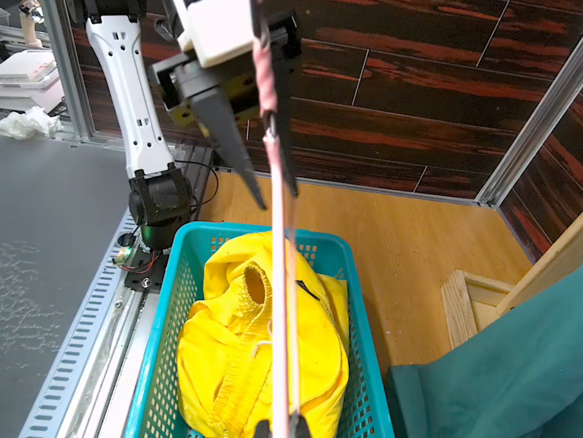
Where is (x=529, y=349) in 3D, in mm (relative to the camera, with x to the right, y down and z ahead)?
(165, 85, 246)

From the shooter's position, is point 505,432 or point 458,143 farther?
point 458,143

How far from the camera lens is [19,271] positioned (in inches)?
20.35

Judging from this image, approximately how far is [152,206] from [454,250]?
611 millimetres

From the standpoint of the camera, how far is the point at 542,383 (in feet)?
0.767

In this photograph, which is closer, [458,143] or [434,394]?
[434,394]

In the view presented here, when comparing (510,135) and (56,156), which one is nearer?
(56,156)

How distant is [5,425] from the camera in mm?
372

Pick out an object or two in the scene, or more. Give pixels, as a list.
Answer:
- bare wire hanger (278,308)

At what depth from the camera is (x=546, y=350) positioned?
233 millimetres

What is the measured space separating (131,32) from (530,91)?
2.590 ft

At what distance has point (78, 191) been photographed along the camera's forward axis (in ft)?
2.195

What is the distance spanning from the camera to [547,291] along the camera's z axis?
243mm

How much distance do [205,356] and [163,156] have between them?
0.274 meters

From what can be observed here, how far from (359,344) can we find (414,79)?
564mm

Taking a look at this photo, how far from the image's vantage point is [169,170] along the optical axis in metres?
0.512

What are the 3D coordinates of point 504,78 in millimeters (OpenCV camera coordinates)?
(440, -270, 767)

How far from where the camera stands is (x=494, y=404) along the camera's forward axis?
26.4cm
